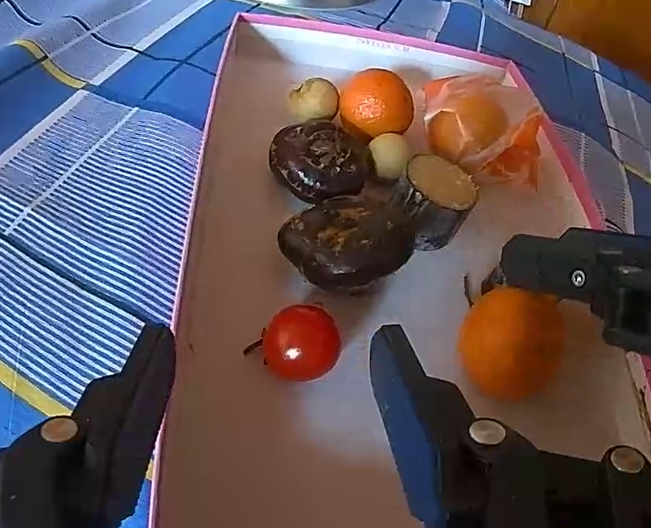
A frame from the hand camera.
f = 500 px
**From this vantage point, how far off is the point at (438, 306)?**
The depth is 0.204 m.

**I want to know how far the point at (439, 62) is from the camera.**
I'd say 0.299 m.

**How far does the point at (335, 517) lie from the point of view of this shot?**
The camera is 0.146 m from the point at (335, 517).

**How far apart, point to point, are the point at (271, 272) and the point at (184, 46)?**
Close to 0.182 m.

